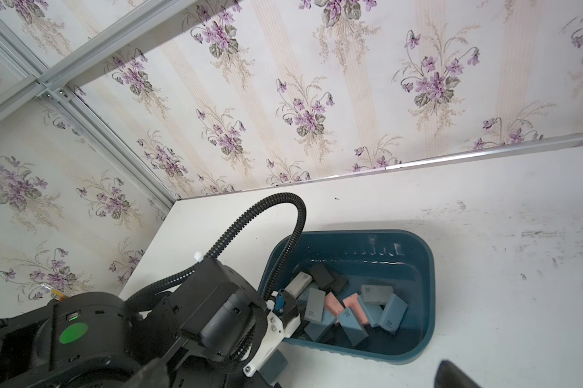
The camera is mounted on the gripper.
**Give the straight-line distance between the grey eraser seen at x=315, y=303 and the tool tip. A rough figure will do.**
The grey eraser seen at x=315, y=303 is 12 inches away.

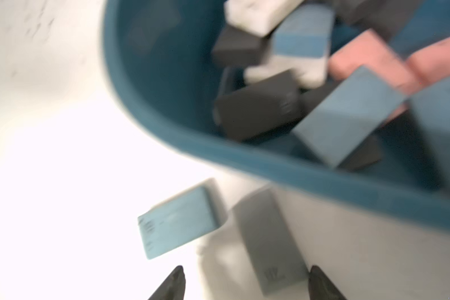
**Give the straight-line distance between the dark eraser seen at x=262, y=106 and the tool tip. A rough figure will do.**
The dark eraser seen at x=262, y=106 is 3 inches away.

